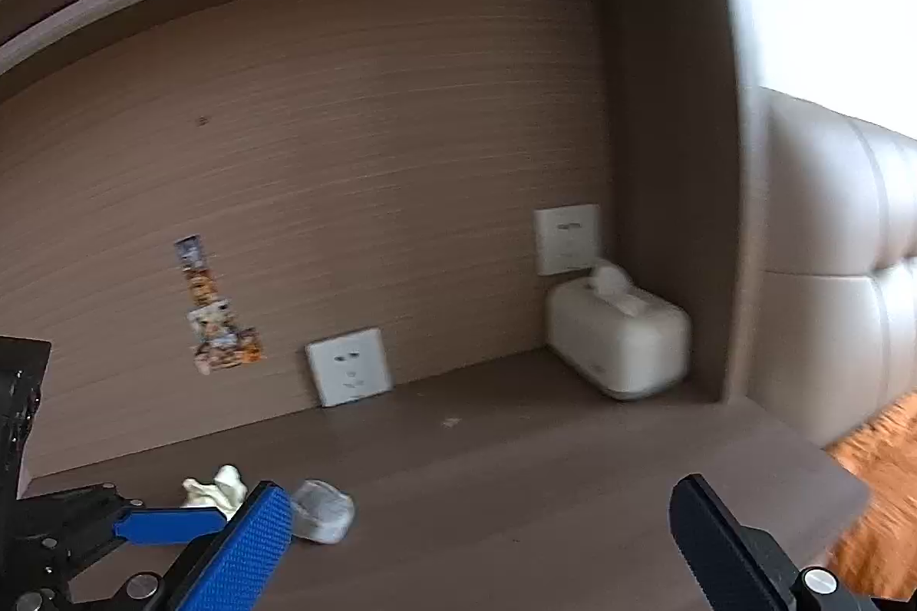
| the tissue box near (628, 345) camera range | 0.46 metres |
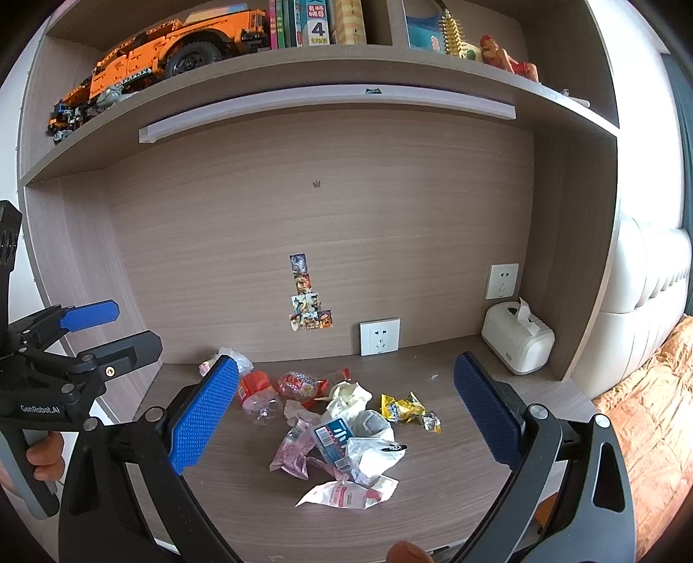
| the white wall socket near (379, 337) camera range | 0.56 metres |
